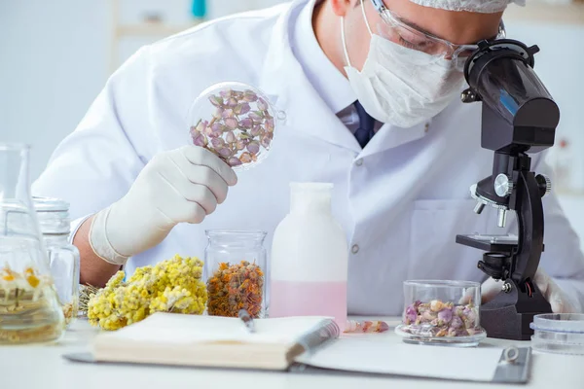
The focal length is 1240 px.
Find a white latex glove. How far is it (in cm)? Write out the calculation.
Pixel: (162, 202)
Opposite edges: (93, 249), (220, 159)
Apparent span = √((220 − 93)² + (249 − 159)²) = 156 px
Actual span ≈ 16.6 cm
Depth = focal length × actual span ÷ apparent span = 1240 × 16.6 ÷ 156 = 131.9 cm
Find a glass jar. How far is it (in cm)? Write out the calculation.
Pixel: (60, 253)
Opposite edges: (49, 198), (72, 322)
Apparent span = √((72 − 49)² + (322 − 198)²) = 126 px
Actual span ≈ 12.5 cm
Depth = focal length × actual span ÷ apparent span = 1240 × 12.5 ÷ 126 = 123.0 cm
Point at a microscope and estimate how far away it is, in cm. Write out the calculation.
Pixel: (512, 179)
Opposite edges: (509, 39), (515, 339)
Apparent span = √((515 − 509)² + (339 − 39)²) = 300 px
Actual span ≈ 31.2 cm
Depth = focal length × actual span ÷ apparent span = 1240 × 31.2 ÷ 300 = 129.0 cm
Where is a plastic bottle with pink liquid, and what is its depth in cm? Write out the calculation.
Pixel: (310, 257)
Opposite edges: (310, 183), (310, 315)
Apparent span = 315 − 183 = 132 px
Actual span ≈ 13.3 cm
Depth = focal length × actual span ÷ apparent span = 1240 × 13.3 ÷ 132 = 124.9 cm
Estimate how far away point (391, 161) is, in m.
1.608
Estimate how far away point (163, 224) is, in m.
1.347
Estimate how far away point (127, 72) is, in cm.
164.4
